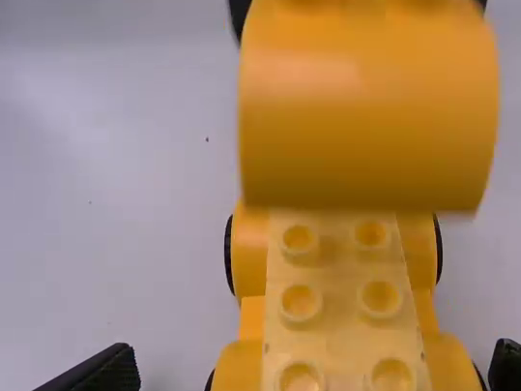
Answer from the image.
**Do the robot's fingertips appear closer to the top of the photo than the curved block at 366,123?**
No.

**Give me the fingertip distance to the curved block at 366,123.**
Distance is 68 millimeters.

